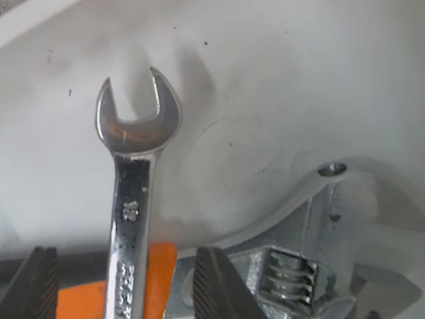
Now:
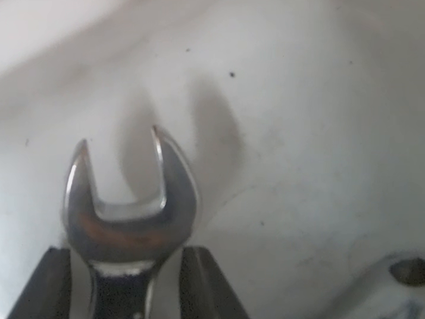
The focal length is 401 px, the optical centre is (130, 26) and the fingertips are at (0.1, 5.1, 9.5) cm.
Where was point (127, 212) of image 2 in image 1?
[135, 120]
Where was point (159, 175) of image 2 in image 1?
[154, 93]
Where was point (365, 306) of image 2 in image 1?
[300, 193]
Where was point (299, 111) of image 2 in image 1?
[252, 66]
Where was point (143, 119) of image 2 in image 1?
[145, 68]
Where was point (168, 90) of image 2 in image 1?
[162, 54]
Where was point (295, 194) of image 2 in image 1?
[253, 123]
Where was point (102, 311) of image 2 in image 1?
[122, 187]
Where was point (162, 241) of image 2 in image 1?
[158, 136]
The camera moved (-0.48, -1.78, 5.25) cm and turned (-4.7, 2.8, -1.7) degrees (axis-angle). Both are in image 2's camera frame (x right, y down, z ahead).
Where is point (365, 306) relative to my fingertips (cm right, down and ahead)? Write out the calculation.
In image 1: (300, 193)
Lens distortion: small
With the camera's turn undone = (300, 193) rotated by (4.7, -2.8, 1.7) degrees = (268, 157)
Disparity in y = 157 - 306 = -149 px
Pixels from centre = 157 - 26 = 131 px
Depth = (focal length * move down - pixels from centre * move ahead) / disparity = (401 * (-1.78) - 131 * 5.25) / (-149) = (-713.78 - 687.75) / (-149) = -1401.53 / (-149) = 9.4 cm
Right of the camera ≈ 5.6 cm
Down from the camera ≈ 6.1 cm
From the fingertips = (right, down, depth) - fingertips = (5.6, 6.1, 9.4) - (0.1, 5.1, 9.5) = (5.5, 1.0, -0.1) cm
Between the fingers? no
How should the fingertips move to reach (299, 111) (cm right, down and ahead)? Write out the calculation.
In image 1: (252, 66)
Lens distortion: small
With the camera's turn undone = (252, 66) rotated by (4.7, -2.8, 1.7) degrees = (230, 36)
Disparity in y = 36 - 111 = -75 px
Pixels from centre = 36 - 26 = 10 px
Depth = (focal length * move down - pixels from centre * move ahead) / disparity = (401 * (-1.78) - 10 * 5.25) / (-75) = (-713.78 - 52.5) / (-75) = -766.28 / (-75) = 10.2 cm
Right of the camera ≈ 4.3 cm
Down from the camera ≈ 2.0 cm
From the fingertips = (right, down, depth) - fingertips = (4.3, 2.0, 10.2) - (0.1, 5.1, 9.5) = (4.2, -3.1, 0.7) cm
Between the fingers? no
